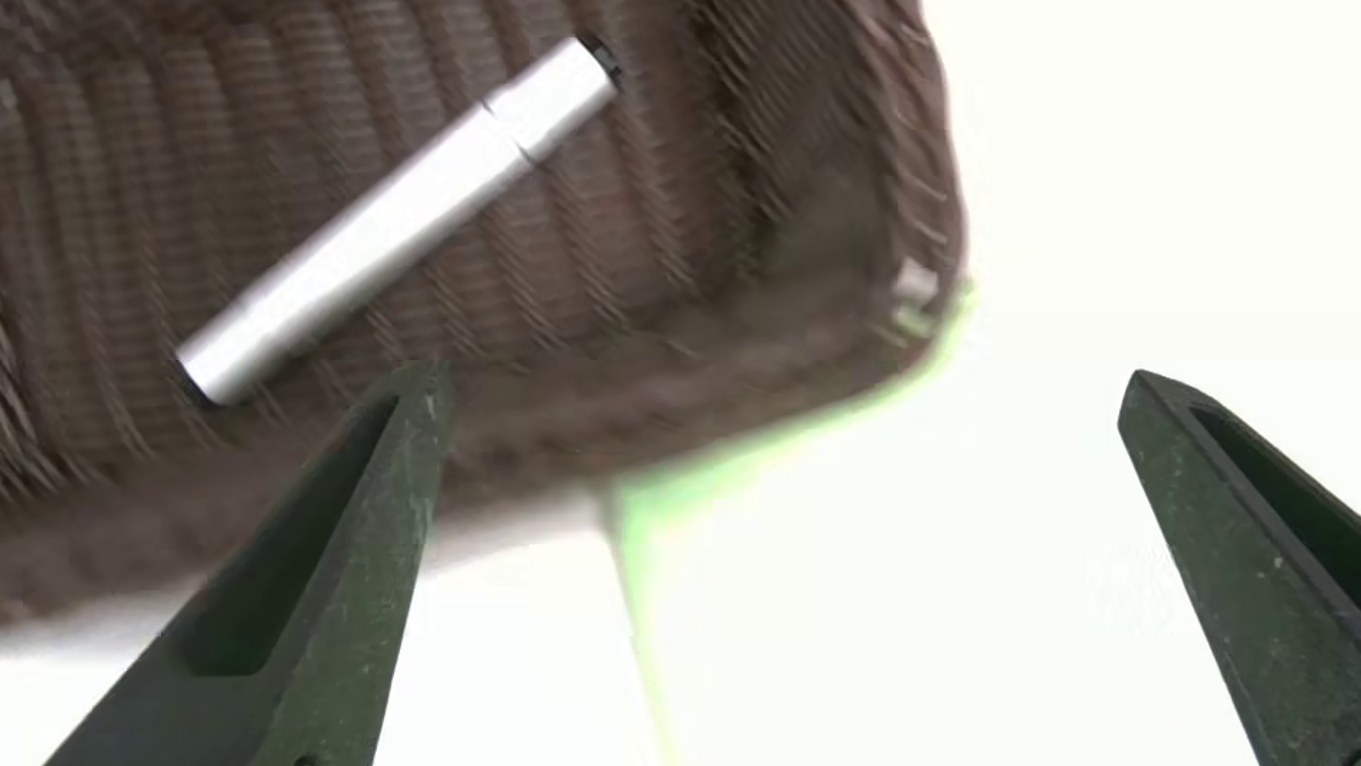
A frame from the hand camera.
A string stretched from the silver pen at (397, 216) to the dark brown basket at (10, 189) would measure 12.9 cm.
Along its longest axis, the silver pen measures 15.9 cm.
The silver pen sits 27.4 cm from the camera.
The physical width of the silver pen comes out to 2.5 cm.
